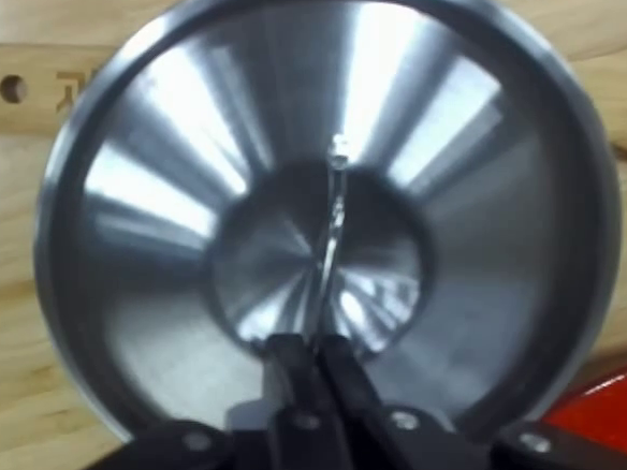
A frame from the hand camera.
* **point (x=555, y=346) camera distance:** 0.194 metres.
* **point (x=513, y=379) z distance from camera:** 0.195 metres.
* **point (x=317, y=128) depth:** 0.181 metres.
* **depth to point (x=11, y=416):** 0.242 metres.
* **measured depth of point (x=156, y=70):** 0.173 metres.
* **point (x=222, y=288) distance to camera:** 0.187 metres.
